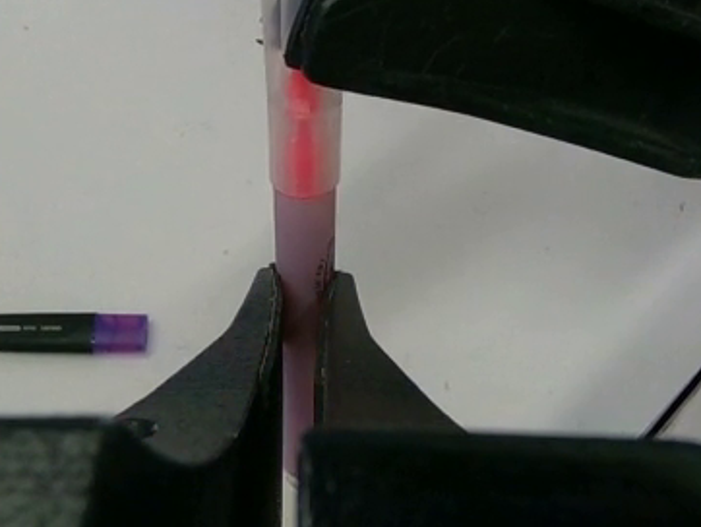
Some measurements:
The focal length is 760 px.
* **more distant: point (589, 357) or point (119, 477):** Point (589, 357)
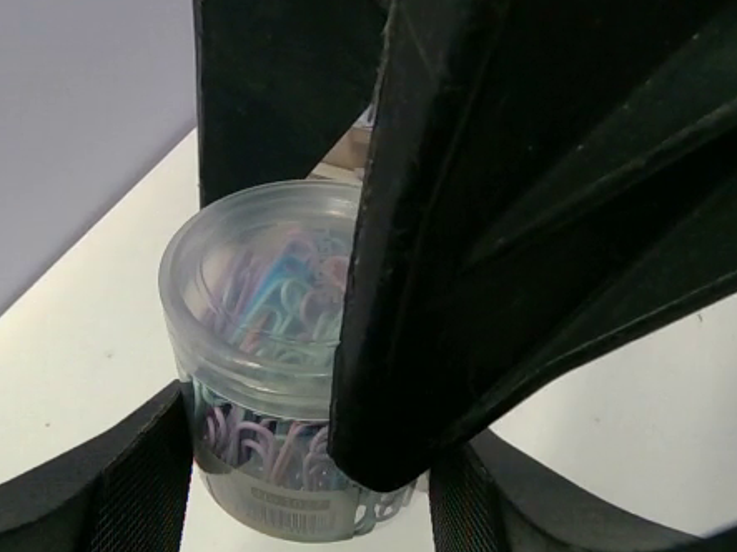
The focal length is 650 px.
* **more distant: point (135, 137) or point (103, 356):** Point (135, 137)
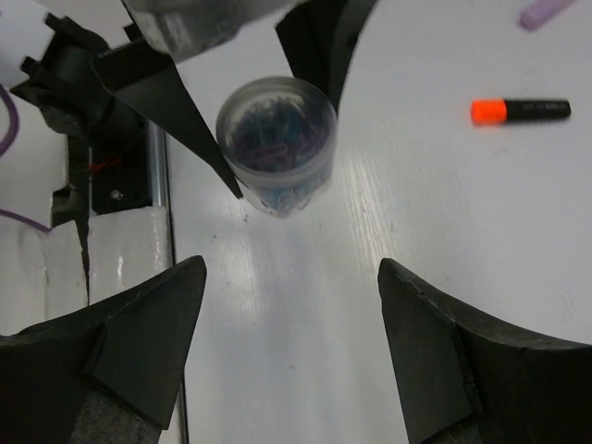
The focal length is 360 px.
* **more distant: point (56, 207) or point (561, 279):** Point (56, 207)
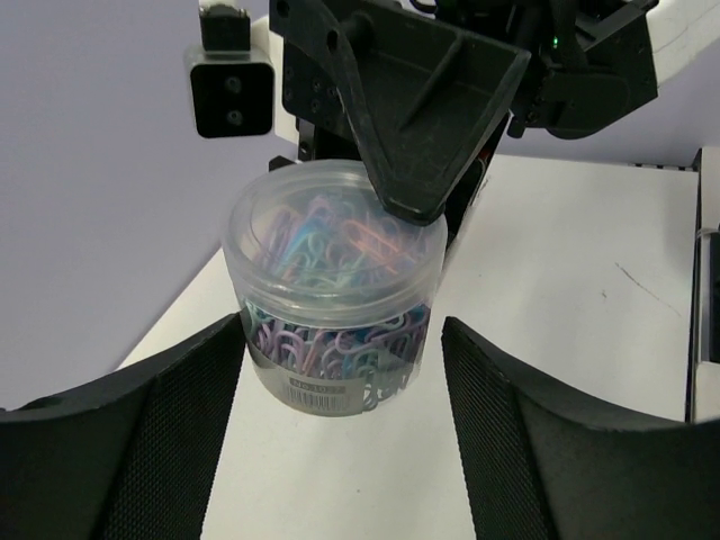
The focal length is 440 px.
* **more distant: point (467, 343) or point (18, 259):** Point (18, 259)
